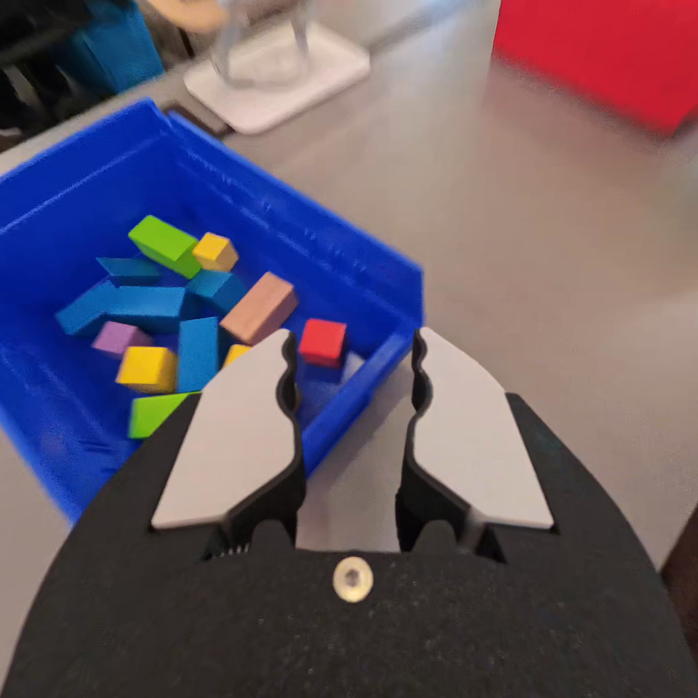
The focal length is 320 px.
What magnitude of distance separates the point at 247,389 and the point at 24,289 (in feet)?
1.028

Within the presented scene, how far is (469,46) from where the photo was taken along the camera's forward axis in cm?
48.0

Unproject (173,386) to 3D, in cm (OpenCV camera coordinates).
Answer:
(-14.5, 3.1, 26.9)

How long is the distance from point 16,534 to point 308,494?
0.215m

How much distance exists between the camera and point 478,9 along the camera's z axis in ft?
1.721

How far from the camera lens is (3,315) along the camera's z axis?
0.253 metres

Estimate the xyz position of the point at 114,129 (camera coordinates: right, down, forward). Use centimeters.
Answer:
(-19.0, -17.8, 27.0)

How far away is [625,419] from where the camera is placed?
0.246 m

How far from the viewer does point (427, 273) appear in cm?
31.3

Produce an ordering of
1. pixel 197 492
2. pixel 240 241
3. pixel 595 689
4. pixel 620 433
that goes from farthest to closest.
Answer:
pixel 240 241, pixel 620 433, pixel 197 492, pixel 595 689

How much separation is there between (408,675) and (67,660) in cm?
4.6

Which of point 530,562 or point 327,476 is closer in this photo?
point 530,562

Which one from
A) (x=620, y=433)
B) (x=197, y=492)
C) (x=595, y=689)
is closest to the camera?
(x=595, y=689)

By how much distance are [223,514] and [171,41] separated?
2680 mm

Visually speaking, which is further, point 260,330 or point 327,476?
point 260,330

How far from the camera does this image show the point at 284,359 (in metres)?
0.106

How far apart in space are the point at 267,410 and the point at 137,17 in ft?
7.318

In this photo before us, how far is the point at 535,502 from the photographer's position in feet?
0.204

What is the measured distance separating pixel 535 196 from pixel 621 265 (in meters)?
0.113

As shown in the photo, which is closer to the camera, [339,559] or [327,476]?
[339,559]

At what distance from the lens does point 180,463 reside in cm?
7.2

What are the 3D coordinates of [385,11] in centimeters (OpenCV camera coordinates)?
(5.8, -54.6, 53.3)

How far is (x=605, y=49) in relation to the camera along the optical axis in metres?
0.373
